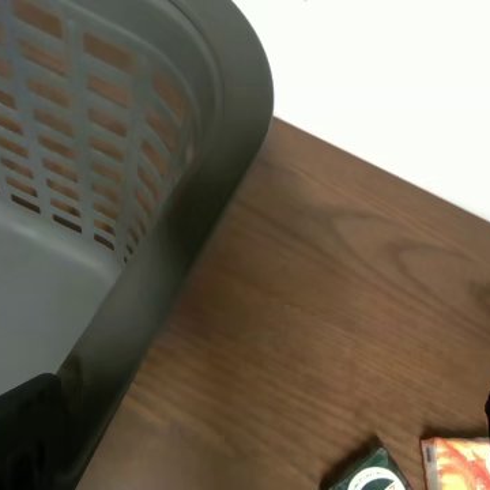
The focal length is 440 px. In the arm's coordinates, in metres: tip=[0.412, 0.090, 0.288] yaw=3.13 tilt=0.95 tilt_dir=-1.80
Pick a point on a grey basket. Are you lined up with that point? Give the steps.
Grey basket: at (60, 117)
Spot straight below the gripper: (160, 447)
Gap right in the picture: about -0.089 m
Gap up in the picture: about 0.166 m
Picture right, in the arm's axes = (cos(yaw), sin(yaw)) = (cos(3.13), sin(3.13)) = (-1.000, 0.012)
Picture up, in the arm's axes = (-sin(yaw), cos(yaw)) = (-0.012, -1.000)
Move = gap right * picture right + gap up * picture up = -0.089 * (-1.000, 0.012) + 0.166 * (-0.012, -1.000) = (0.087, -0.167) m
Goal = tip + move = (0.412, 0.090) + (0.087, -0.167) = (0.499, -0.077) m
Length of the move = sqrt(0.087^2 + (-0.167)^2) = 0.188 m
Lined up (within 0.02 m)? 0.188 >= 0.02, so no
